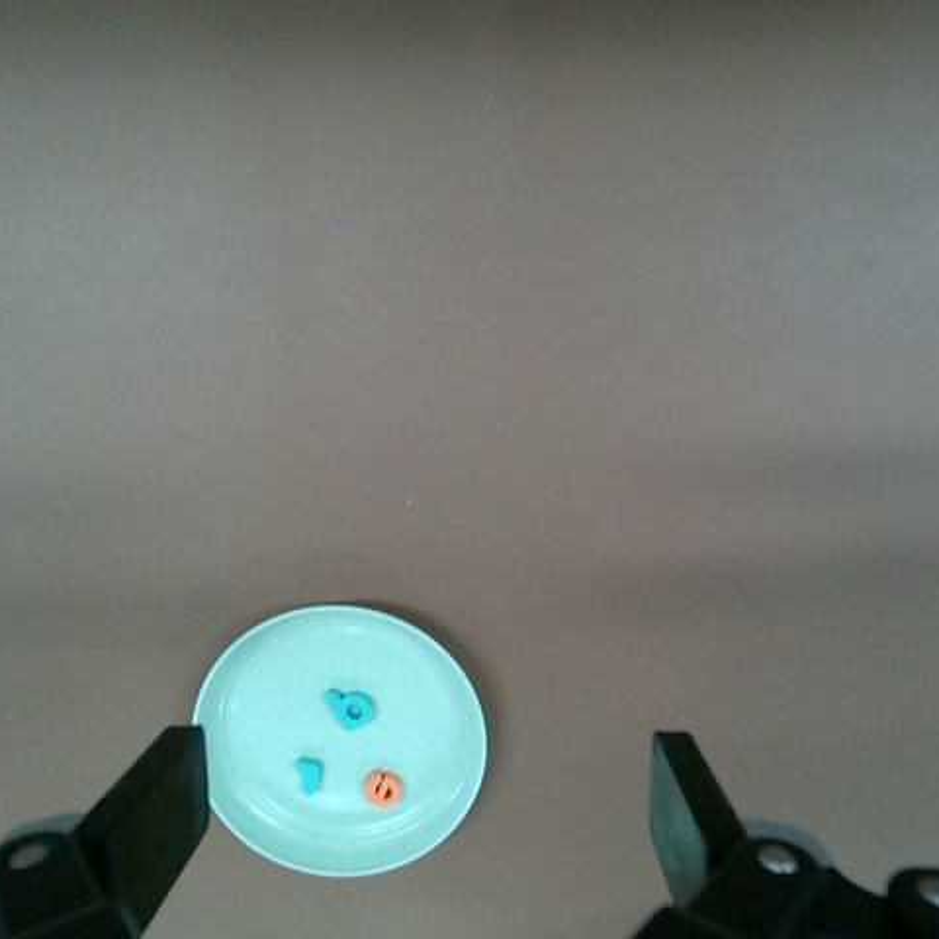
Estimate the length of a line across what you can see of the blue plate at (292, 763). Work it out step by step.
Physical size ~ 19.2 cm
Opposite edges: (316, 608), (370, 872)
Apparent size = sqrt((370 - 316)**2 + (872 - 608)**2) = 269 px
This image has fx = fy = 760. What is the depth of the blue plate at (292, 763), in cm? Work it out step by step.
Distance from the camera = focal length * physical size / apparent size = 760 * 19.2 / 269 = 54.2 cm
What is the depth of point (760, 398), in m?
0.487
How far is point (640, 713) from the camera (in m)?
0.525
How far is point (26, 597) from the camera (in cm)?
51.4
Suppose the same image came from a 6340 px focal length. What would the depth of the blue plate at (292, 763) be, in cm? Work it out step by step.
Distance from the camera = focal length * physical size / apparent size = 6340 * 19.2 / 269 = 452.5 cm
